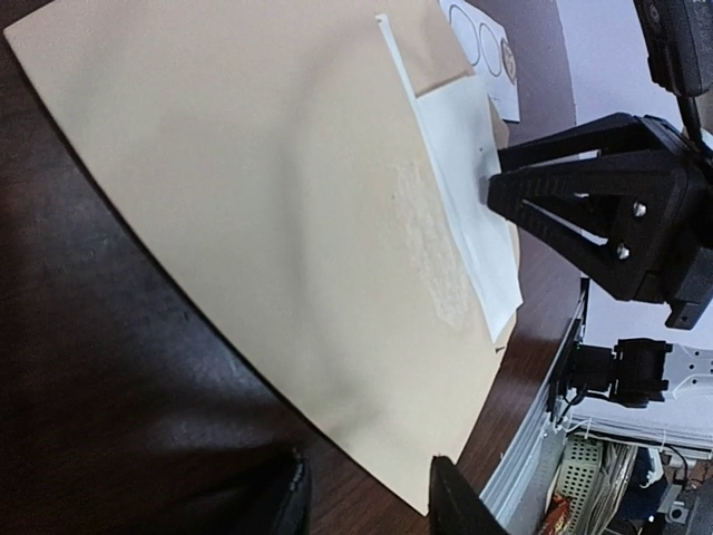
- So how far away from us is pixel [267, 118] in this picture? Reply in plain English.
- The camera is separated from pixel [267, 118] by 3.0 inches.
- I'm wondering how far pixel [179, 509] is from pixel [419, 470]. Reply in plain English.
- The distance separating pixel [419, 470] and pixel [179, 509] is roughly 4.3 inches.
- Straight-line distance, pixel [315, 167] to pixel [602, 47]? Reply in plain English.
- The distance separating pixel [315, 167] and pixel [602, 47] is roughly 25.7 inches.
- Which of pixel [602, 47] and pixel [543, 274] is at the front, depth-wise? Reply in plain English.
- Between pixel [543, 274] and pixel [602, 47], the nearer to the camera turns out to be pixel [543, 274].
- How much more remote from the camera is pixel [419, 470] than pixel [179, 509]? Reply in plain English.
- The additional distance from the camera to pixel [419, 470], beyond pixel [179, 509], is 3.2 inches.
